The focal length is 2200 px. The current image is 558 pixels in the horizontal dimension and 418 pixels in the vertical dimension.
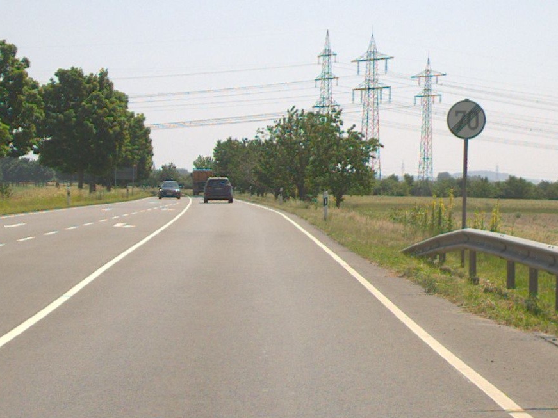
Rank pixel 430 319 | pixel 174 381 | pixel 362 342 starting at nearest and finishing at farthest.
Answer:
pixel 174 381 < pixel 362 342 < pixel 430 319

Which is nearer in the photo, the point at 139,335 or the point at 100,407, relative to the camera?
the point at 100,407

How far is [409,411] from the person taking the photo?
13837 millimetres

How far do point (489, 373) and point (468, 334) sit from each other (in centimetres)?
414

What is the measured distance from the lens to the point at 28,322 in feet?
72.7

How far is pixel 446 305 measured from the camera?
2540 cm

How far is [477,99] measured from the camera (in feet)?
111

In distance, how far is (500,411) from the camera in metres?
13.9

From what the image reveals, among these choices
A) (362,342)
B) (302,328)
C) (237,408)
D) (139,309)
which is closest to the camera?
(237,408)

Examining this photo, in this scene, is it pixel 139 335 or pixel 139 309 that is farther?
pixel 139 309

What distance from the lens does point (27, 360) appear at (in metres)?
17.7

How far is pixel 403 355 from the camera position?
60.2 ft

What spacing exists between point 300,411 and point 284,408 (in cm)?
28

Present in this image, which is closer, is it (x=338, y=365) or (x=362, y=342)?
(x=338, y=365)

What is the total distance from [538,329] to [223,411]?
839 cm

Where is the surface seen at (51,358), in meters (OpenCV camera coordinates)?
(-1.84, 1.21, 17.76)

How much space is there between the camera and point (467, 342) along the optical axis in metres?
19.8

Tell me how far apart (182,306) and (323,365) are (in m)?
7.67

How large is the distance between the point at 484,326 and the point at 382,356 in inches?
159

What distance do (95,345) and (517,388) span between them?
16.7 ft

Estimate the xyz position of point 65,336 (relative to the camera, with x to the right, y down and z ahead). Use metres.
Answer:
(-1.97, 1.17, 20.27)

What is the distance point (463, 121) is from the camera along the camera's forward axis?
3354cm

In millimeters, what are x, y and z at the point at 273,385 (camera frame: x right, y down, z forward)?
(-42, 1243, 15616)
